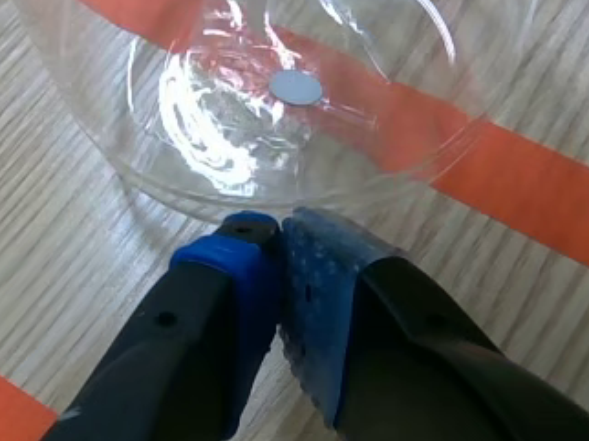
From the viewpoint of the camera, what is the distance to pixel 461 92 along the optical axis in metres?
0.16

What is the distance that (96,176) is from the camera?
161 mm

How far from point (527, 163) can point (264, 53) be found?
6.2 centimetres

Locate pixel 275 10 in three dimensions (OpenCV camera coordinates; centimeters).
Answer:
(-0.5, -5.0, 17.2)

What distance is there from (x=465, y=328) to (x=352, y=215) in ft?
0.20

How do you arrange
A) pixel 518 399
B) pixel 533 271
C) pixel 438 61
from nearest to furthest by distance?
pixel 518 399 → pixel 533 271 → pixel 438 61

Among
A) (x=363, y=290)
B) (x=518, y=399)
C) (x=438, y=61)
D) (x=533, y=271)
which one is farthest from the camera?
(x=438, y=61)

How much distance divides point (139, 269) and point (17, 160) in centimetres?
4.4

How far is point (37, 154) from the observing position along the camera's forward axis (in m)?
0.17

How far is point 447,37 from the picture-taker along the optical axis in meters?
0.17

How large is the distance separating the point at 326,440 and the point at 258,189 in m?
0.05

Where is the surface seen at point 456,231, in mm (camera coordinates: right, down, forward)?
(32, 2, 146)

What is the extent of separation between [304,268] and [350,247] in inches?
0.42

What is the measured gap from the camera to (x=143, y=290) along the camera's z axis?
0.15m

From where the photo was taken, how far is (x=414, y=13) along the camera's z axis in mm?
171

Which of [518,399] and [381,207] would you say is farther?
[381,207]

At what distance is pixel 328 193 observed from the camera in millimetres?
150

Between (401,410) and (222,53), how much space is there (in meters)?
0.10

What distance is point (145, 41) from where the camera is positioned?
0.554ft

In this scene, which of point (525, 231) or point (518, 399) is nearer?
point (518, 399)

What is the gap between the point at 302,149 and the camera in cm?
15.3

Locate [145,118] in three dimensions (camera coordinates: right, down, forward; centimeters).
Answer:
(-3.4, -2.3, 16.0)

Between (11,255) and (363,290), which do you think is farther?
(11,255)
